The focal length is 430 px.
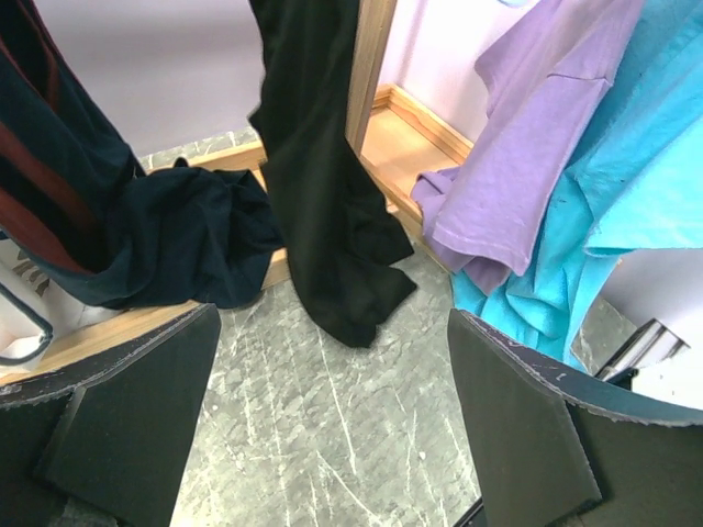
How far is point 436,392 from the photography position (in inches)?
21.54

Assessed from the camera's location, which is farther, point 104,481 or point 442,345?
point 442,345

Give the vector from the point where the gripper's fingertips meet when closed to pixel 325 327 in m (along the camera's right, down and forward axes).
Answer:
(-0.023, 0.054, 0.356)

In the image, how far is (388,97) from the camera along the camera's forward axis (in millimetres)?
909

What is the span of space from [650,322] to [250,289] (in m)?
0.633

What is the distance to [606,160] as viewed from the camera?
1.215 feet

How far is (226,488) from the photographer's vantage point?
1.451 feet

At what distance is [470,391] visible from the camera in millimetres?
123

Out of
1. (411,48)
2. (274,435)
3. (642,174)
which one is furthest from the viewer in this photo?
(411,48)

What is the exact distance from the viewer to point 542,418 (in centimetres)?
7.8

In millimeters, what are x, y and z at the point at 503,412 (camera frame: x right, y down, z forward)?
(35, 33, 96)

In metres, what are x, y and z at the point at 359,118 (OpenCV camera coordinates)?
(0.014, -0.210, 0.608)

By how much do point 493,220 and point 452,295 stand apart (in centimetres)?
24.8

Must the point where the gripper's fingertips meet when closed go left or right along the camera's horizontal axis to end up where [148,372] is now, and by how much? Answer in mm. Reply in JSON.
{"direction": "left", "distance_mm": 41}

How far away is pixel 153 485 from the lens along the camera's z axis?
0.334 ft

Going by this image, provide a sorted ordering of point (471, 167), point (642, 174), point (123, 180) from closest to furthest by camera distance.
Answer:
1. point (642, 174)
2. point (123, 180)
3. point (471, 167)

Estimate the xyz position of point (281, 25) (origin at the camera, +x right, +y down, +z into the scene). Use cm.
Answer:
(-5.8, -20.3, 36.0)

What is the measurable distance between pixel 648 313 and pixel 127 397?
2.657 feet

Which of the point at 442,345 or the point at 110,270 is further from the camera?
the point at 442,345

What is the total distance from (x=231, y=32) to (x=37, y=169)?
515 mm

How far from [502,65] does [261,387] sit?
630 millimetres

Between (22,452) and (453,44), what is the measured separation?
86.1 cm

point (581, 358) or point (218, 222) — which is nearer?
point (218, 222)

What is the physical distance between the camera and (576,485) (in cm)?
6.6

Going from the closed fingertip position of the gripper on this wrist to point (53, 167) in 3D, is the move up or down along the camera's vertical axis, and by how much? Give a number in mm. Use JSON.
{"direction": "up", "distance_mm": 83}

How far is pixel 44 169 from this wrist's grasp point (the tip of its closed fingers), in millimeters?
236

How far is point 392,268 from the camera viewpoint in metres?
0.618
